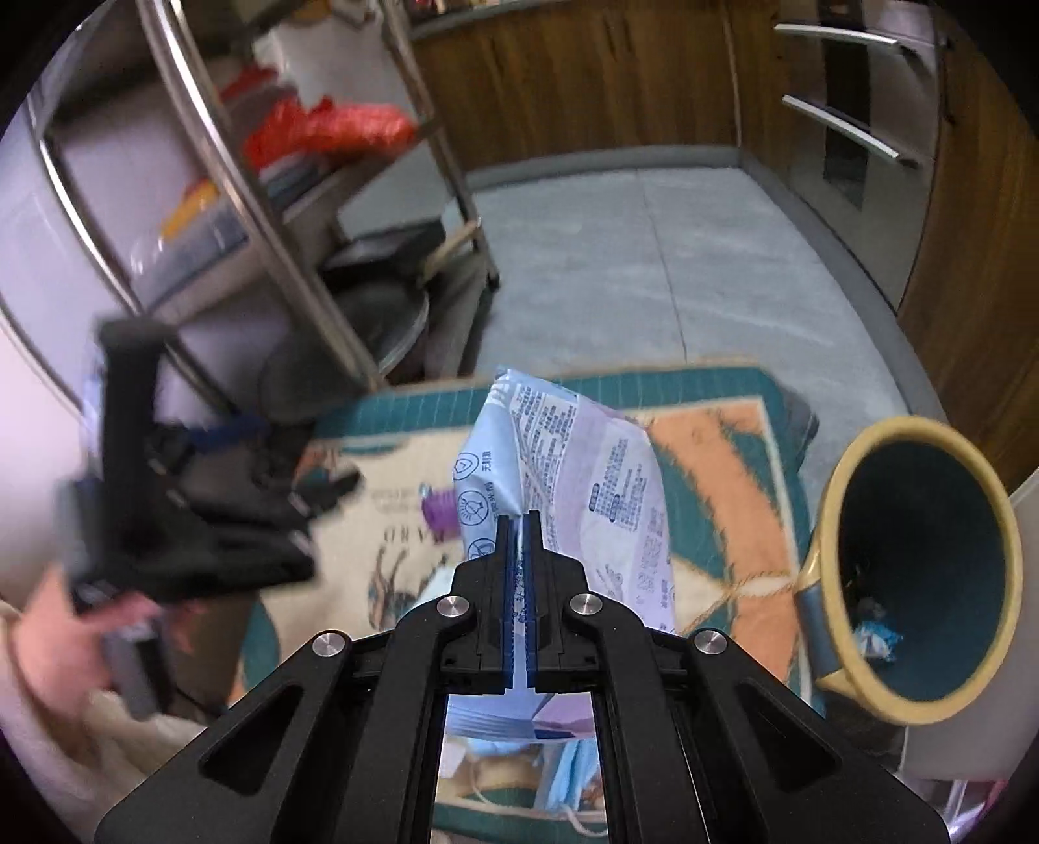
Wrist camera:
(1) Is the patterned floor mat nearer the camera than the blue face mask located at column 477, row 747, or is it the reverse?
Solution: blue face mask
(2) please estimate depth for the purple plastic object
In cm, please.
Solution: 30.9
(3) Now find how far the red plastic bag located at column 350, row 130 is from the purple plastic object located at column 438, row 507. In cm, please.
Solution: 45.4
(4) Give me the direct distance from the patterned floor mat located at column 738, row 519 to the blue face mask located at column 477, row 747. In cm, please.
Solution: 23.9
